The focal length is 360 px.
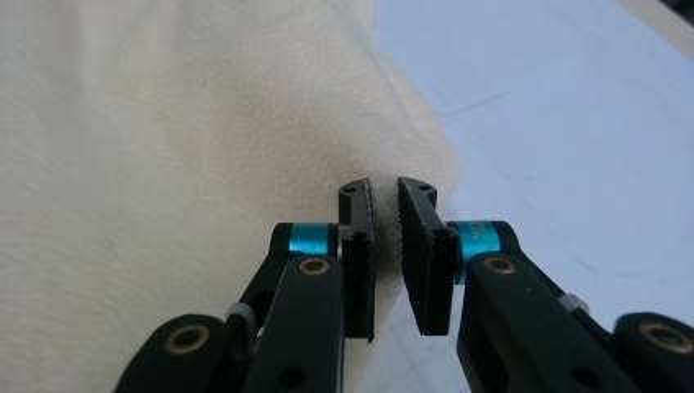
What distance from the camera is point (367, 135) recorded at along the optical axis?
5.40 inches

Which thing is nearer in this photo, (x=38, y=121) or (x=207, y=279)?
(x=207, y=279)

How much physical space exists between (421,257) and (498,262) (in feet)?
0.060

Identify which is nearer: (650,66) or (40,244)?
(40,244)

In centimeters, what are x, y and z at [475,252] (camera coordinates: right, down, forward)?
(2.9, 1.3, 8.0)

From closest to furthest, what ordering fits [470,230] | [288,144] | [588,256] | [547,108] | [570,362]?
[570,362], [470,230], [288,144], [588,256], [547,108]

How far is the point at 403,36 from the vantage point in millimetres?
258

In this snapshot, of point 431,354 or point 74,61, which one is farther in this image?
point 74,61

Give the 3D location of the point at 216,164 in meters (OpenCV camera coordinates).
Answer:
(-0.064, -0.016, 0.176)

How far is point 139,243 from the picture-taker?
177 mm

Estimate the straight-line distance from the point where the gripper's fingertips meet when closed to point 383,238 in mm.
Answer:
8

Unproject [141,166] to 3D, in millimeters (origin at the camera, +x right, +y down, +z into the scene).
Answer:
(-110, -17, 190)

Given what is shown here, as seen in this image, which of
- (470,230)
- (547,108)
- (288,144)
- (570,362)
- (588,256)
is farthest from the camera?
(547,108)

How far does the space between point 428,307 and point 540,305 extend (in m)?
0.028

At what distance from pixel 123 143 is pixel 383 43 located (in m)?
0.179

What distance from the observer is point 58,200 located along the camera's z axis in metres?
0.185

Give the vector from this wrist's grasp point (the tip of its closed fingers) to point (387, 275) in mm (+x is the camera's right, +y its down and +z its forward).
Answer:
(4, 17, 1)

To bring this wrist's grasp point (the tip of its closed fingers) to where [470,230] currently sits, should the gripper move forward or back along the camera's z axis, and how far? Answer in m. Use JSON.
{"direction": "back", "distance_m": 0.029}

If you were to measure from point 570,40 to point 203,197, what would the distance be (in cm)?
29.4

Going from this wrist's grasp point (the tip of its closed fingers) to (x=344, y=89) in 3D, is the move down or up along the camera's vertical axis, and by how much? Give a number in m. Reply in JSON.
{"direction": "up", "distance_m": 0.054}

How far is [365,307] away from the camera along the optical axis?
0.081m

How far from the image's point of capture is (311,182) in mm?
147

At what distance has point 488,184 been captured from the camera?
213mm

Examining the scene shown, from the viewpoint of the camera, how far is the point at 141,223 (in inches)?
7.13

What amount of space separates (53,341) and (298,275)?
0.512 ft

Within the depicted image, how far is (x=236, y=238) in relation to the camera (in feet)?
0.557

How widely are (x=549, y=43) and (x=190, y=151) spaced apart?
0.272 m
